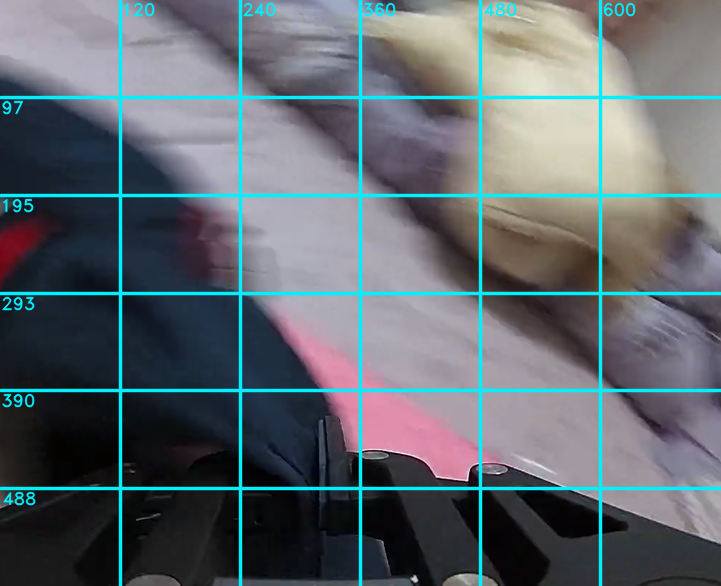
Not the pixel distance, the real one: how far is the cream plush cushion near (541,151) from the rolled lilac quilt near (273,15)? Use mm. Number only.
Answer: 425
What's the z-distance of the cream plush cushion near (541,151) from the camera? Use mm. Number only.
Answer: 666
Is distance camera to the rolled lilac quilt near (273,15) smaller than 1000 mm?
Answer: yes
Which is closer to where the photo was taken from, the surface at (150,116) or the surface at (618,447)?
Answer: surface at (150,116)
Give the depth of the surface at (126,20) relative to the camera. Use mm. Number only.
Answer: 689
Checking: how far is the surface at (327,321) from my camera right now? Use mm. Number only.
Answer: 462
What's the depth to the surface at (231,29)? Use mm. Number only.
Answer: 710
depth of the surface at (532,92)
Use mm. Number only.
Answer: 735
